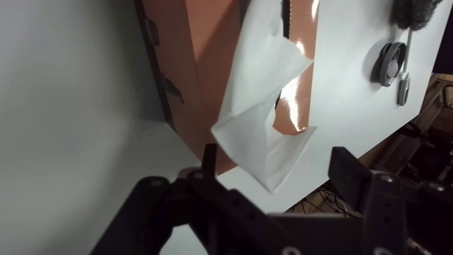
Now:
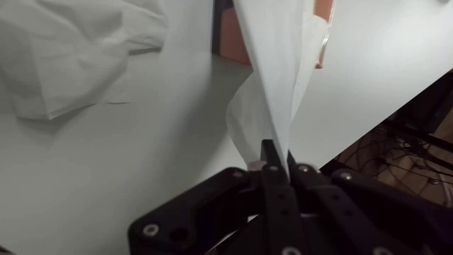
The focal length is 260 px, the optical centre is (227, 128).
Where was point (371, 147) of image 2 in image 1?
hidden
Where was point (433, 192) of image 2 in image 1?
hidden
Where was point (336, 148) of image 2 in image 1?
hidden
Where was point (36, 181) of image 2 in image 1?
out of view
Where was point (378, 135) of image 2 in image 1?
hidden
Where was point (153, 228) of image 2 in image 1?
on the gripper
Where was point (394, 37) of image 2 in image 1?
[322, 120]
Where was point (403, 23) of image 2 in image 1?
[333, 108]
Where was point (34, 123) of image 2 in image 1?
out of view
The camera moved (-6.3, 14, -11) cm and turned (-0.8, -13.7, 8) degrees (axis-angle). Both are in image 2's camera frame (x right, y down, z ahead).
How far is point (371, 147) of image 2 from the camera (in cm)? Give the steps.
Same point in image 1: hidden, so can't triangulate
Depth ~ 212.0 cm
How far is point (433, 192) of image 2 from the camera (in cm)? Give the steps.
Same point in image 1: hidden, so can't triangulate
Depth ~ 236.5 cm
